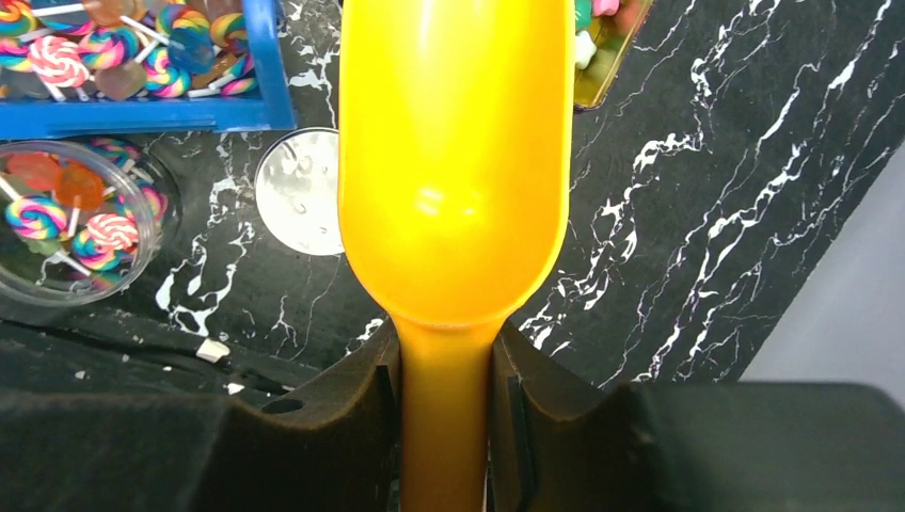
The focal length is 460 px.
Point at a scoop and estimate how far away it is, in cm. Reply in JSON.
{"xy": [457, 72], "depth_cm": 12.8}
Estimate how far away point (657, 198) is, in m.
0.383
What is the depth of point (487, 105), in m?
0.127
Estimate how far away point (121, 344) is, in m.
0.317
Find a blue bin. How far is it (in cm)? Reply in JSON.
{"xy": [255, 111], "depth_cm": 23.3}
